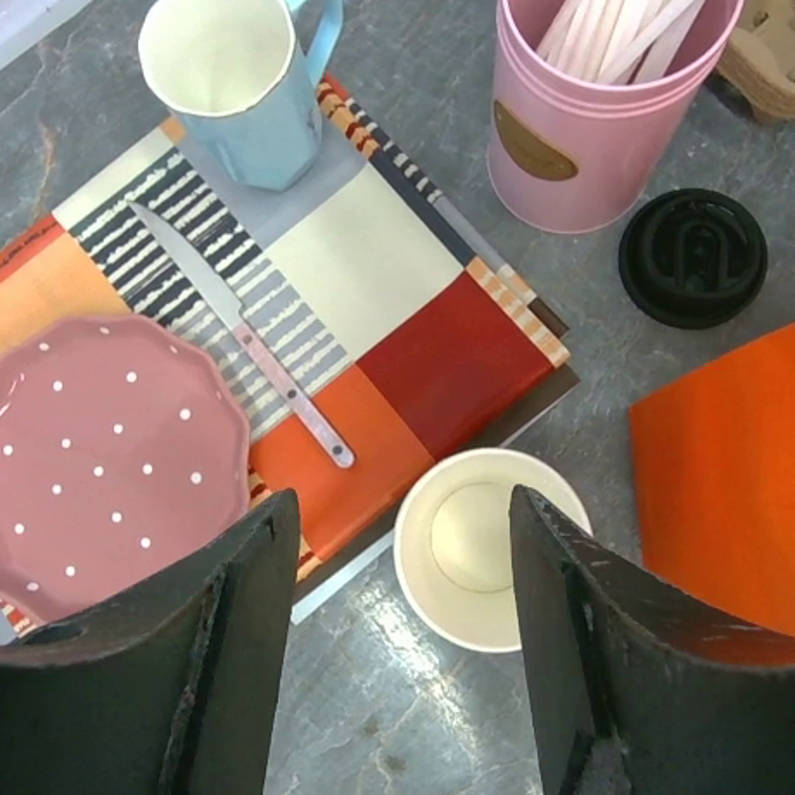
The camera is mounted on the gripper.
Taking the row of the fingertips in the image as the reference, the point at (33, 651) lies below it.
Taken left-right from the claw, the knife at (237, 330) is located 10.9 centimetres left.
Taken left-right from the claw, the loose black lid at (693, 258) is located 17.3 centimetres right.
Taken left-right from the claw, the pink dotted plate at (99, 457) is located 19.6 centimetres left.
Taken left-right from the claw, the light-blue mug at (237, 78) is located 9.4 centimetres left.
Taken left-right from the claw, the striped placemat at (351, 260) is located 3.6 centimetres left.
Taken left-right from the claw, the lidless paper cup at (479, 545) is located 4.0 centimetres right.
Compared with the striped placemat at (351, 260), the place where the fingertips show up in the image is lower.
